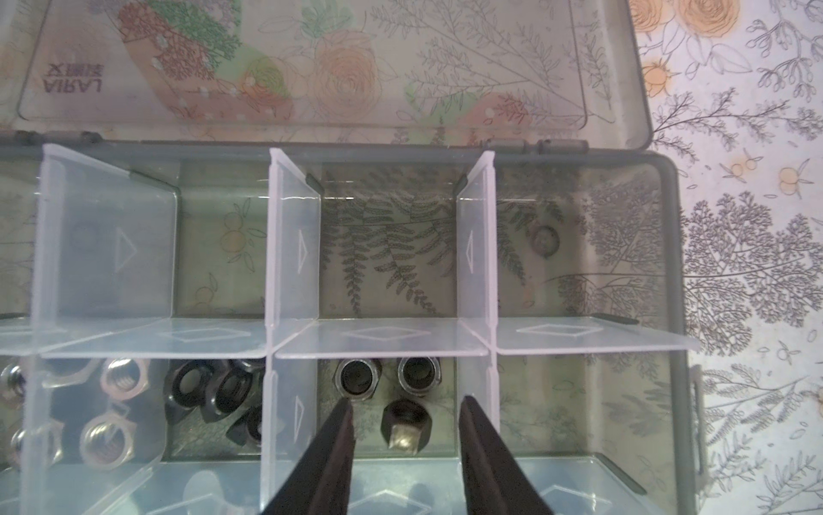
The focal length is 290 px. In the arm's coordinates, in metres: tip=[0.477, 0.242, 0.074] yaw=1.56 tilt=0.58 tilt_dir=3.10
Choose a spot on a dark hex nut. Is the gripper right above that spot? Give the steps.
Dark hex nut: at (407, 421)
Spot straight below the gripper: (401, 373)
Offset right in the picture ≈ 0.003 m
Offset up in the picture ≈ -0.019 m
Picture right, in the arm's axes = (cos(yaw), sin(yaw)) = (cos(1.56), sin(1.56)) = (0.011, 1.000)
Picture up, in the arm's axes = (-sin(yaw), cos(yaw)) = (-1.000, 0.011)
Move = offset right × picture right + offset up × picture up = 0.003 × (0.011, 1.000) + (-0.019) × (-1.000, 0.011) = (0.019, 0.003) m
Target = tip + move = (0.477, 0.242) + (0.019, 0.003) = (0.496, 0.245) m
Distance to move = √(0.019² + 0.003²) = 0.019 m
Lined up (within 0.02 m)? 0.019 < 0.02, so yes
